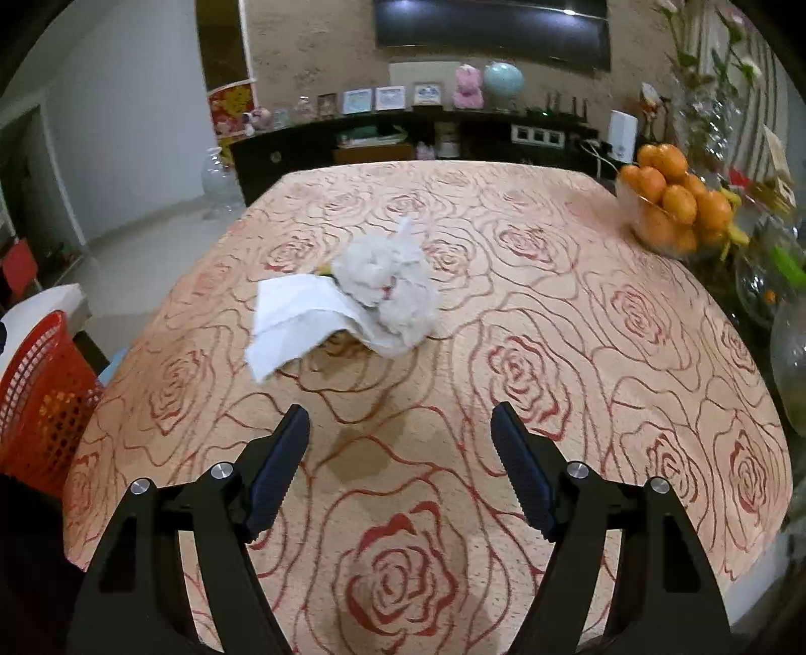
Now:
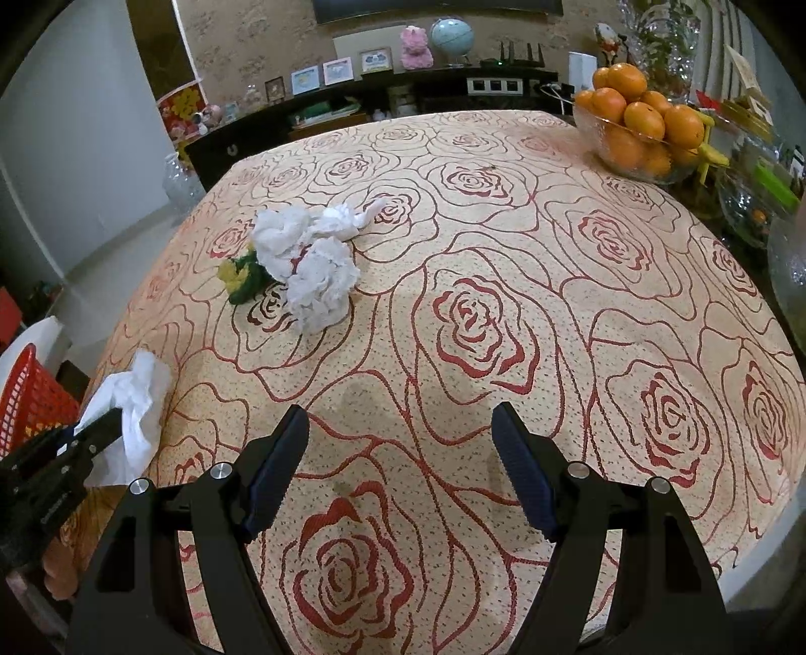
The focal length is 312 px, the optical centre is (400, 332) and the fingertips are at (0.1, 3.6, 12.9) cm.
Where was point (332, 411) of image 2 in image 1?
[395, 438]
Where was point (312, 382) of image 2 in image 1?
[378, 410]
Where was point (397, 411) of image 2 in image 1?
[454, 444]
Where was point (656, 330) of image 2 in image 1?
[665, 398]
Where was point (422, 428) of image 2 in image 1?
[474, 460]
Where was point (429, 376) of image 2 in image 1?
[482, 417]
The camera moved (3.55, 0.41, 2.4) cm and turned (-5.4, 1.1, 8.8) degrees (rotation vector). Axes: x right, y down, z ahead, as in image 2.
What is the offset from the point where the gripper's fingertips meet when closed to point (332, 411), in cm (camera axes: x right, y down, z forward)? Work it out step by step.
Same point in image 1: (395, 438)
Lens distortion: small
With the camera's turn undone = (395, 438) rotated by (5.4, -1.1, -8.8) degrees = (403, 406)
Shift in x = 403 - 332 = 71 px
Pixels from centre = 403 - 400 = 3 px
Depth = (focal length * move right - pixels from centre * move ahead) / shift = (312 * 3.55 - 3 * 2.4) / 71 = (1107.6 - 7.2) / 71 = 1100.4 / 71 = 15.5 cm
Right of the camera ~ -3.5 cm
Down from the camera ~ 4.1 cm
Offset = (right, down, depth) - fingertips = (-3.5, 4.1, 15.5) - (0.1, 3.6, 12.9) = (-3.6, 0.5, 2.6) cm
Between the fingers? no
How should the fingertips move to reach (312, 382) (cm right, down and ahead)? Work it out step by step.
Same point in image 1: (378, 410)
Lens distortion: small
With the camera's turn undone = (378, 410) rotated by (5.4, -1.1, -8.8) degrees = (382, 382)
Shift in x = 382 - 312 = 70 px
Pixels from centre = 382 - 400 = -18 px
Depth = (focal length * move right - pixels from centre * move ahead) / shift = (312 * 3.55 - (-18) * 2.4) / 70 = (1107.6 - (-43.2)) / 70 = 1150.8 / 70 = 16.4 cm
Right of the camera ~ -4.8 cm
Down from the camera ~ 2.7 cm
Offset = (right, down, depth) - fingertips = (-4.8, 2.7, 16.4) - (0.1, 3.6, 12.9) = (-4.9, -0.9, 3.5) cm
Between the fingers? no
